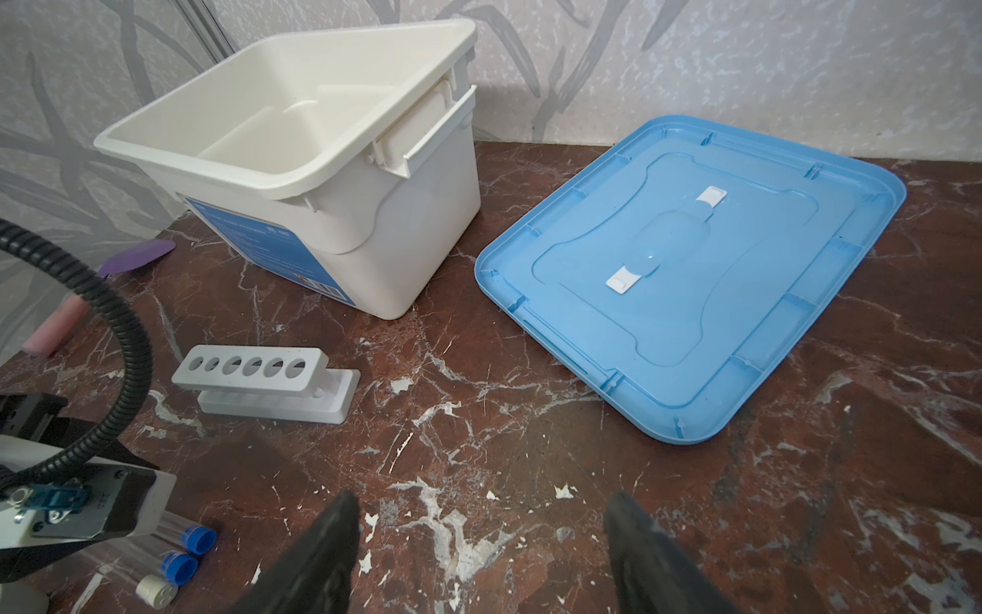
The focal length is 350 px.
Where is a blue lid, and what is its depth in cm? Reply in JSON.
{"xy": [673, 269], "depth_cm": 31.3}
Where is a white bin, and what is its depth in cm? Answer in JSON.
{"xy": [322, 133], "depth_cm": 49.5}
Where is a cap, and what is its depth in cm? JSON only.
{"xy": [155, 589], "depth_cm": 24.3}
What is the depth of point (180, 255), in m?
0.52
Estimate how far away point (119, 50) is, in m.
0.55
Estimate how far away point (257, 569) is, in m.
0.25
